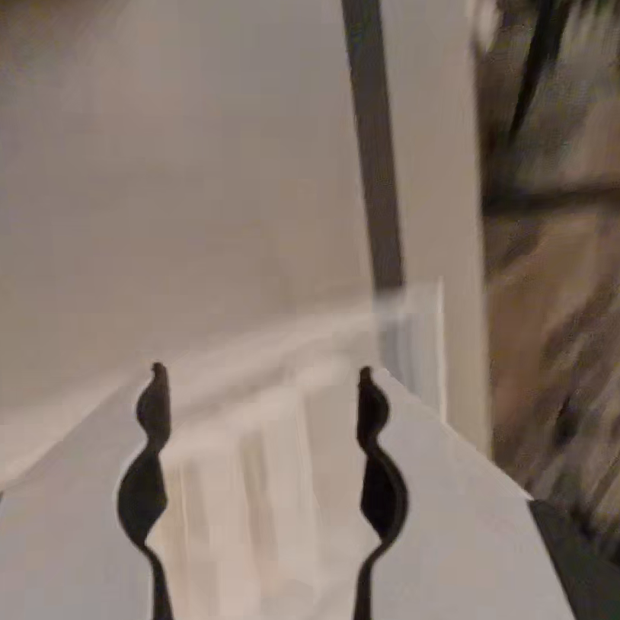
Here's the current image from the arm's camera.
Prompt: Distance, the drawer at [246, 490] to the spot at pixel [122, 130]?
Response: They're about 22.2 centimeters apart.

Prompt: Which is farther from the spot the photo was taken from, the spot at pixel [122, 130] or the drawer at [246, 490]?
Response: Looks like the drawer at [246, 490].

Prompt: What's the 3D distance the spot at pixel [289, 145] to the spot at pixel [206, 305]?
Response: approx 12.2 centimeters

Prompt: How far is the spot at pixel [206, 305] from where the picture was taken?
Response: I'd say 36.5 centimeters.

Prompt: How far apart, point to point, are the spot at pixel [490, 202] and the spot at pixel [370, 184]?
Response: Just about 169.4 centimeters.

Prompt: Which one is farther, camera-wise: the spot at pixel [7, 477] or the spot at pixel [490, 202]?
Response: The spot at pixel [490, 202] sits farther back.

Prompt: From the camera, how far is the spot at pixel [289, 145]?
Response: 42.0 centimeters from the camera.

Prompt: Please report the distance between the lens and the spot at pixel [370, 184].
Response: Its depth is about 49.1 centimeters.

